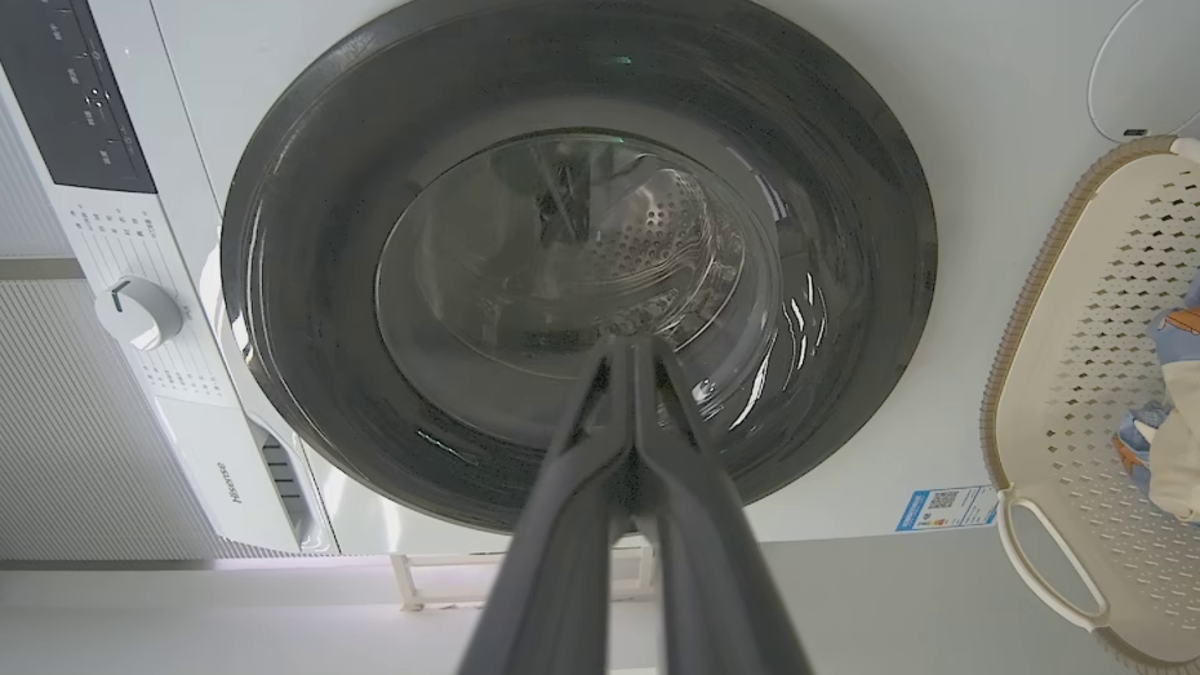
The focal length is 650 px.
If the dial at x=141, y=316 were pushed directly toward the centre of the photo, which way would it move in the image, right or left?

right

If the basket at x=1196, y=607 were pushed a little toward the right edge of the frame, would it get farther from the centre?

yes

